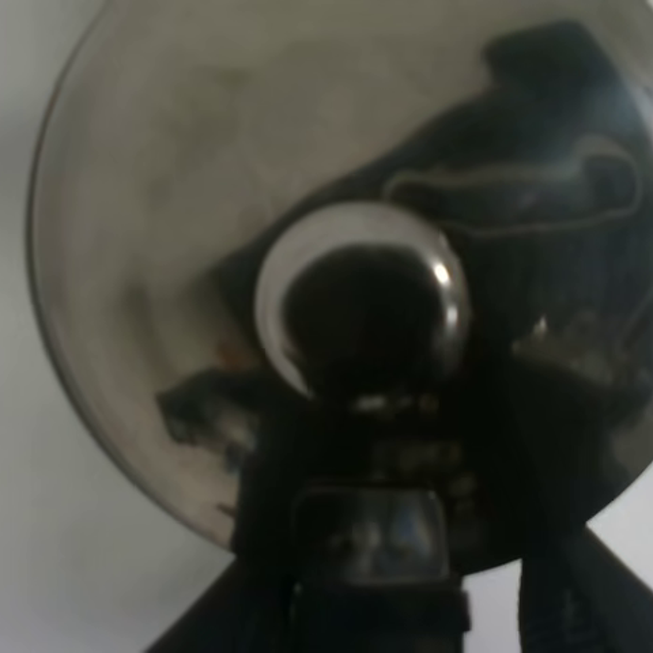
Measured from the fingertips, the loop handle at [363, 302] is 4 cm away.
